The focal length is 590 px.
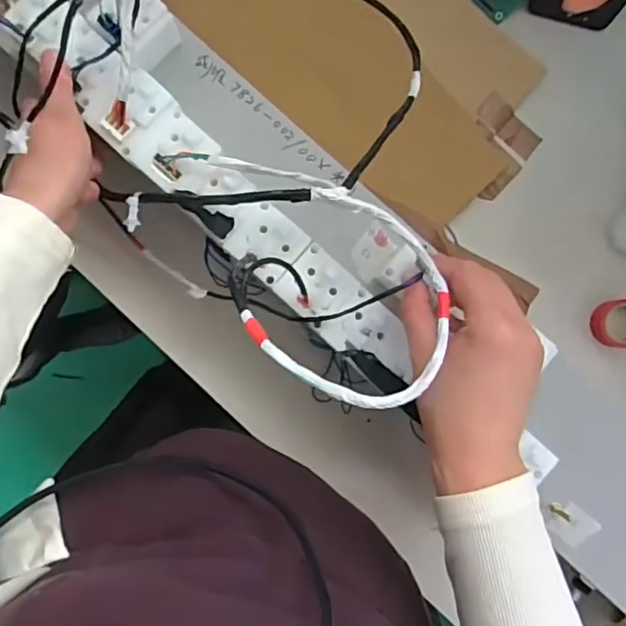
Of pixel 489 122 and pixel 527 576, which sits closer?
pixel 527 576

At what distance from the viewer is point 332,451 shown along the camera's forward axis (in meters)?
0.534

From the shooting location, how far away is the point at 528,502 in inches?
13.92

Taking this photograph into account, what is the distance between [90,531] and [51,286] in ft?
0.505

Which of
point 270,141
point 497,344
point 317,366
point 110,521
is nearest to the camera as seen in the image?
point 497,344

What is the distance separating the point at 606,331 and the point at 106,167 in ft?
1.479

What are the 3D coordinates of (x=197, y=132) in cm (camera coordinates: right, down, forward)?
(-8.1, -12.7, 40.4)

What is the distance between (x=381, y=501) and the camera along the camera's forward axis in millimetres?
514

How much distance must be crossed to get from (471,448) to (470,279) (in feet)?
0.320

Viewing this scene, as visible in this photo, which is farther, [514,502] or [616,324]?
[616,324]

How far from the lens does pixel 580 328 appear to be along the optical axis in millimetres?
534

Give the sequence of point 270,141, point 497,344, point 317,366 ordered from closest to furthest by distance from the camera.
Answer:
point 497,344
point 270,141
point 317,366

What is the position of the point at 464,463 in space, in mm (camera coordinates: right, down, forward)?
(86, 85, 344)

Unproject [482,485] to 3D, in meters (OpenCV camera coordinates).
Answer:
(0.096, 0.097, 0.344)

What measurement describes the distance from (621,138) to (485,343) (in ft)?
1.127

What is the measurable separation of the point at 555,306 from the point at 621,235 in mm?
83

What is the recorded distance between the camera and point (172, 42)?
0.441m

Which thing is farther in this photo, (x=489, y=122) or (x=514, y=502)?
(x=489, y=122)

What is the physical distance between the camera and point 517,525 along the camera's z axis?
0.347 meters

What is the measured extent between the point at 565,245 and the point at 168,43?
1.253ft

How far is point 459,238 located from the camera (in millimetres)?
530

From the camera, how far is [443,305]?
0.332m

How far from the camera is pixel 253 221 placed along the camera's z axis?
40.9 centimetres
